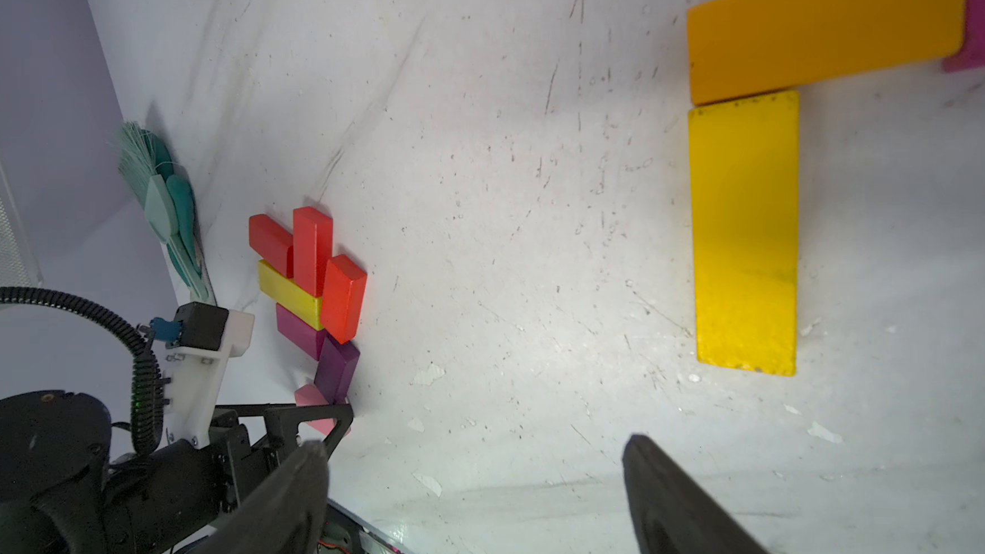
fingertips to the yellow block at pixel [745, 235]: 4.5 inches
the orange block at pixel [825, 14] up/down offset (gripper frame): up by 3.7 inches
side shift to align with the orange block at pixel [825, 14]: right by 3.9 inches
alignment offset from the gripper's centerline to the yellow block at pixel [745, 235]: right by 3.7 inches / up by 1.3 inches
